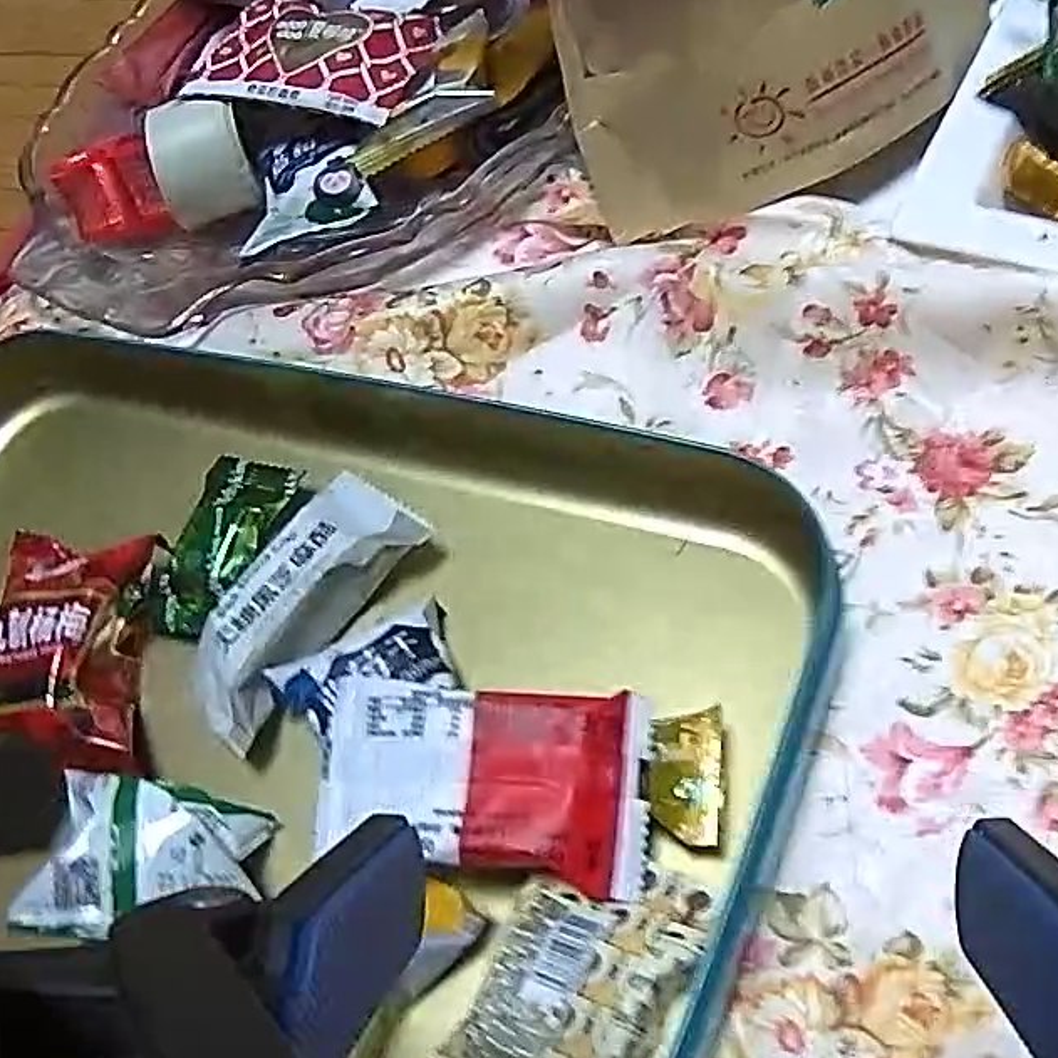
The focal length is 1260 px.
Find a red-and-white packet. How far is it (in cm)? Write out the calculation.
Position in the image: (495, 778)
Edges: (479, 869), (489, 693)
Apparent size = sqrt((489 - 479)^2 + (869 - 693)^2) = 176 px
Physical size: about 4.0 cm
Depth = focal length * physical size / apparent size = 1260 * 4.0 / 176 = 28.6 cm
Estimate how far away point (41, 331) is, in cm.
36.6
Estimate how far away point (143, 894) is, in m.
0.265
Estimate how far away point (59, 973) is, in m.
0.077
